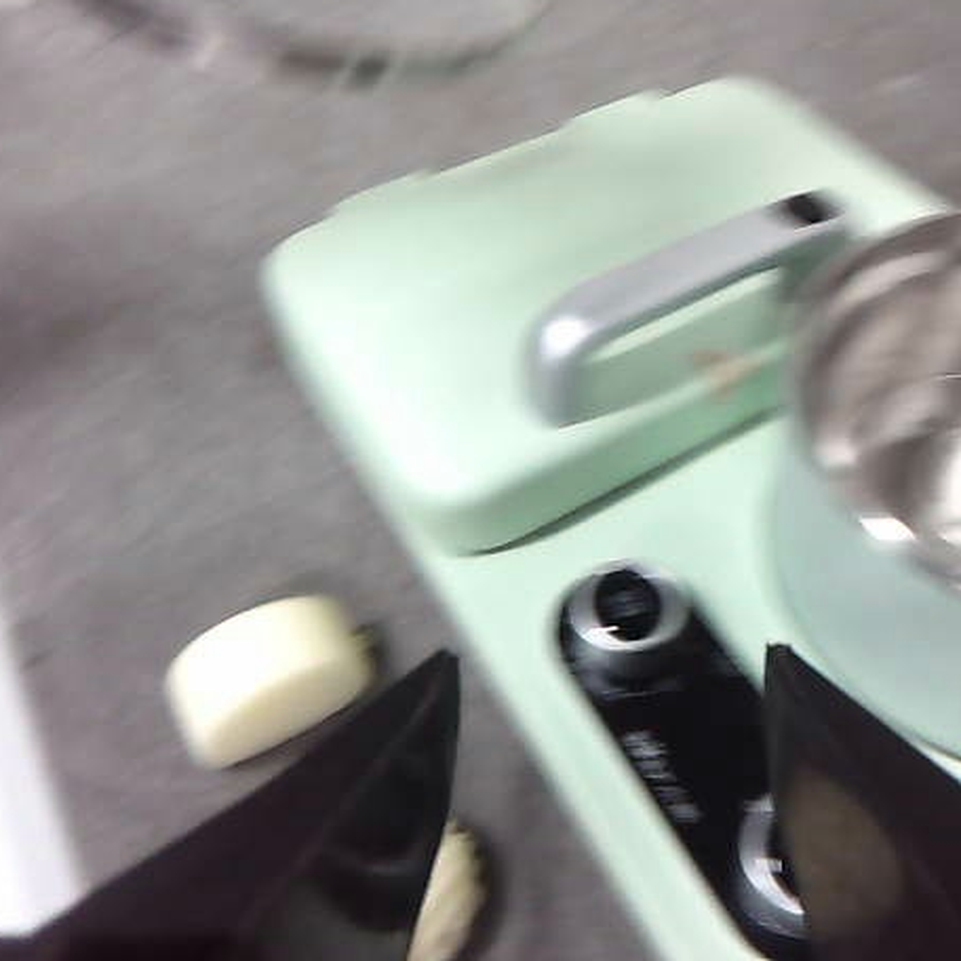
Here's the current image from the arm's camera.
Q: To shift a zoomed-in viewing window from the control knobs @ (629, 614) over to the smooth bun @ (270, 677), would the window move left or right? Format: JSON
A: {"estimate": "left"}
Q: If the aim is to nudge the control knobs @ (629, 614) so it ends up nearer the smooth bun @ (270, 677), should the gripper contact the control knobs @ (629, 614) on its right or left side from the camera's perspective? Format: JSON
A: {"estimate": "right"}
